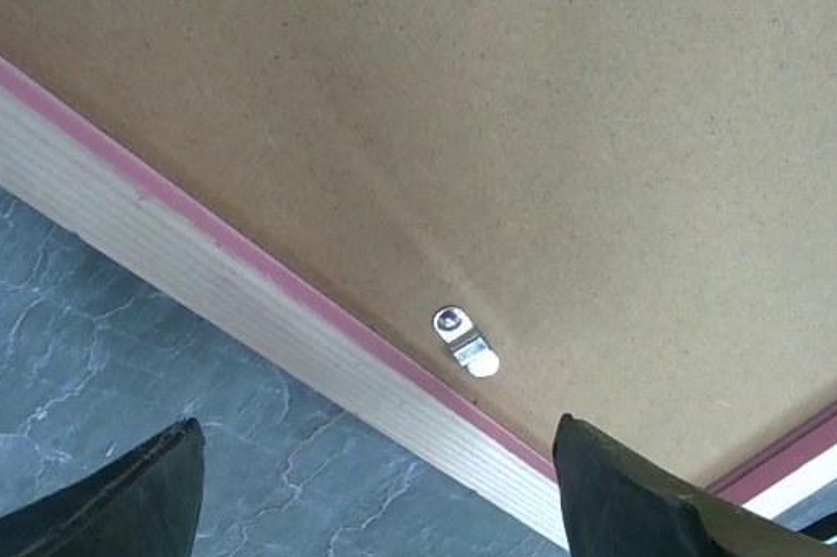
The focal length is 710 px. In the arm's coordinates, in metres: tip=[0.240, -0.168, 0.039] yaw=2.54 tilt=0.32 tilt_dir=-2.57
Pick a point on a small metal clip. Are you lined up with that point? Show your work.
Small metal clip: pixel (457, 330)
Going straight down, the gripper lands at: (371, 383)
Gap right in the image ≈ 0.021 m
Gap up in the image ≈ 0.010 m
Image right, in the arm's axes = (cos(yaw), sin(yaw)) = (cos(2.54), sin(2.54)) = (-0.824, 0.566)
Image up, in the arm's axes = (-sin(yaw), cos(yaw)) = (-0.566, -0.824)
Move = gap right × image right + gap up × image up = 0.021 × (-0.824, 0.566) + 0.010 × (-0.566, -0.824) = (-0.023, 0.004) m
New position = tip + move = (0.240, -0.168) + (-0.023, 0.004) = (0.217, -0.164) m
Length of the move = √((-0.023)² + 0.004²) = 0.023 m
Lined up (within 0.02 m)? 0.023 ≥ 0.02, so no
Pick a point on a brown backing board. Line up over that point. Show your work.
Brown backing board: pixel (686, 159)
Going straight down, the gripper lands at: (371, 383)
Gap right in the image ≈ 0.068 m
Gap up in the image ≈ 0.050 m
Image right, in the arm's axes = (cos(yaw), sin(yaw)) = (cos(2.54), sin(2.54)) = (-0.824, 0.566)
Image up, in the arm's axes = (-sin(yaw), cos(yaw)) = (-0.566, -0.824)
Move = gap right × image right + gap up × image up = 0.068 × (-0.824, 0.566) + 0.050 × (-0.566, -0.824) = (-0.084, -0.003) m
New position = tip + move = (0.240, -0.168) + (-0.084, -0.003) = (0.156, -0.171) m
Length of the move = √((-0.084)² + (-0.003)²) = 0.084 m
Already lined up (within 0.02 m)? 0.084 ≥ 0.02, so no
